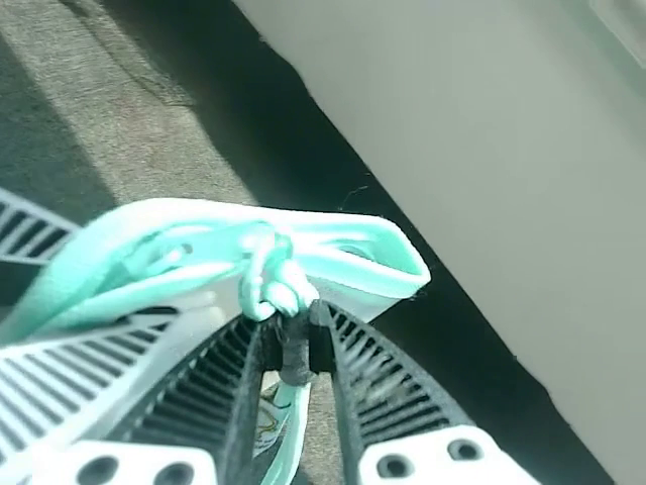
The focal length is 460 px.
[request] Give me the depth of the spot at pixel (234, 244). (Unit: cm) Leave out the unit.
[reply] 12.3
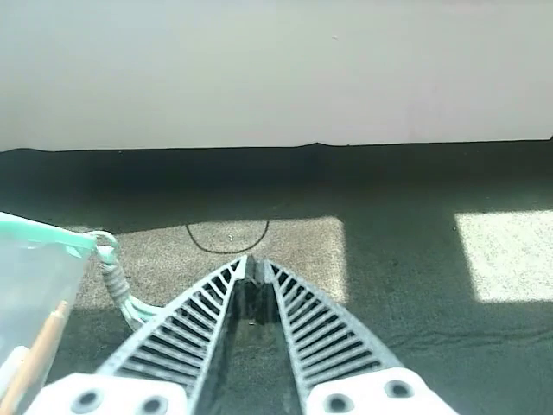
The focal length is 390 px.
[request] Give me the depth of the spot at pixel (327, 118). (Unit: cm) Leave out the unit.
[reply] 51.9
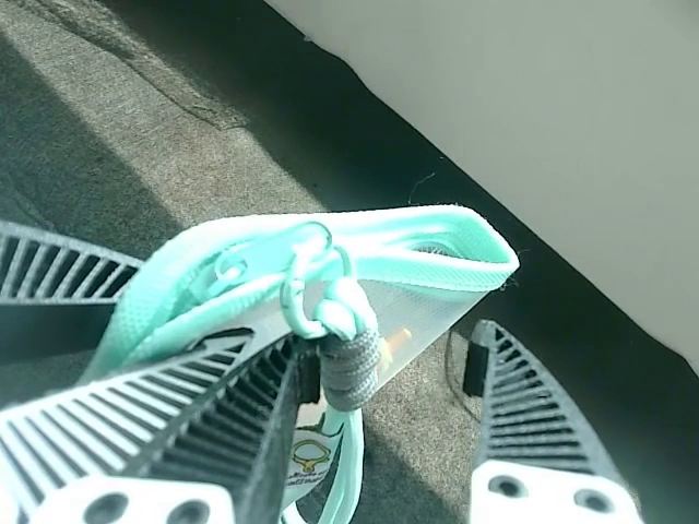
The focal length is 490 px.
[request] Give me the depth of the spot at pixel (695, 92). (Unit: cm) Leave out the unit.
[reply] 31.4
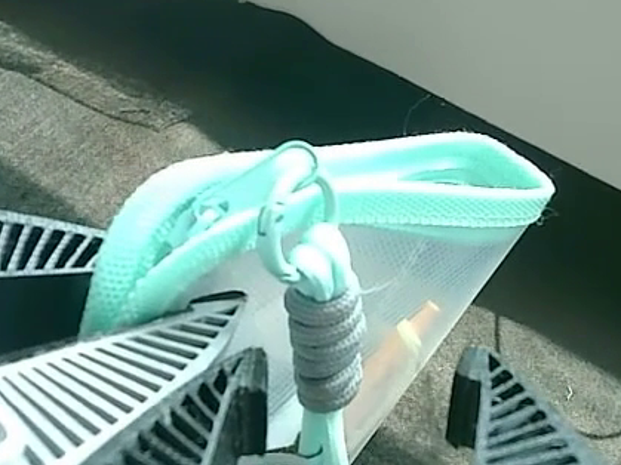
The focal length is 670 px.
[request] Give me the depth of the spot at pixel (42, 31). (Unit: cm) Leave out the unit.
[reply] 50.9
